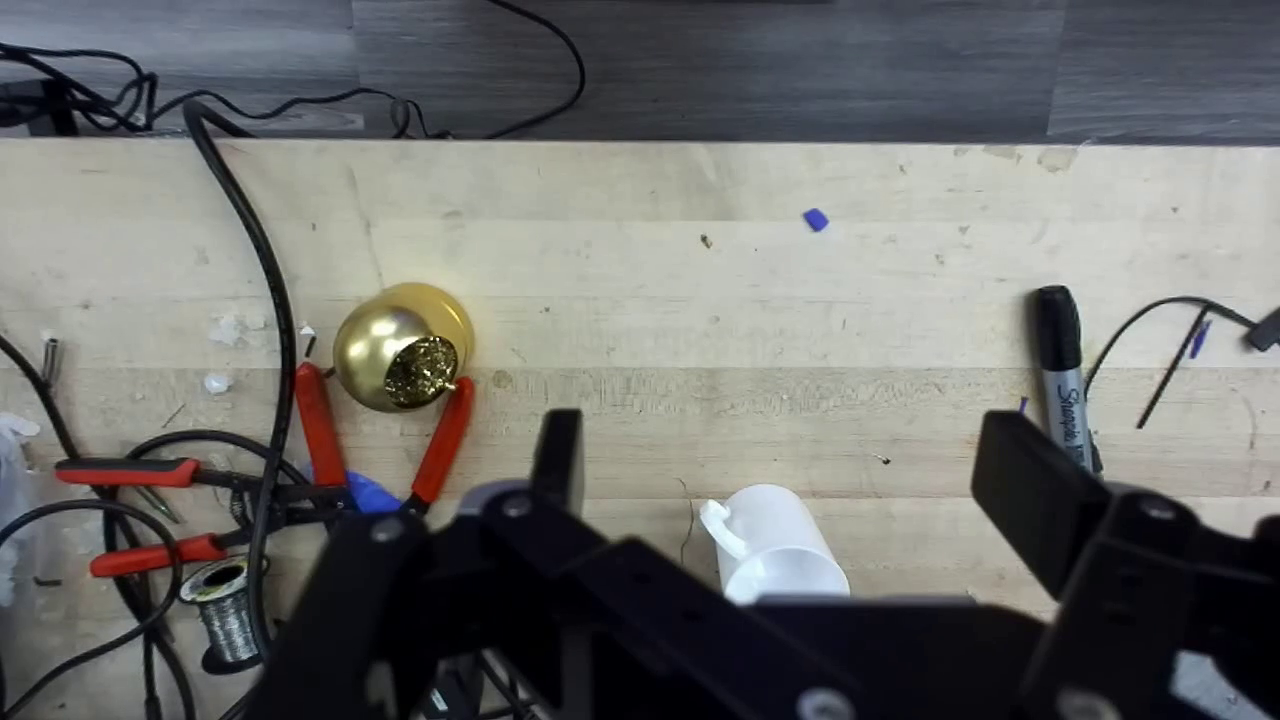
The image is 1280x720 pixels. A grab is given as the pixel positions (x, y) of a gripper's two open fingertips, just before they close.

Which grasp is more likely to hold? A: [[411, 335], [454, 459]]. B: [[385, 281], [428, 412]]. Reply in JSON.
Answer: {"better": "B", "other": "finger_hits_object"}

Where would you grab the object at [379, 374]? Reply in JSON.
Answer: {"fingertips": [[341, 294], [459, 401]]}

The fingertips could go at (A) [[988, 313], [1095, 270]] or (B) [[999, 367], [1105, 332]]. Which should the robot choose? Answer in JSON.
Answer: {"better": "B", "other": "off_balance"}

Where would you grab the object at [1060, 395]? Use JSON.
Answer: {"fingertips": [[1019, 379], [1088, 360]]}

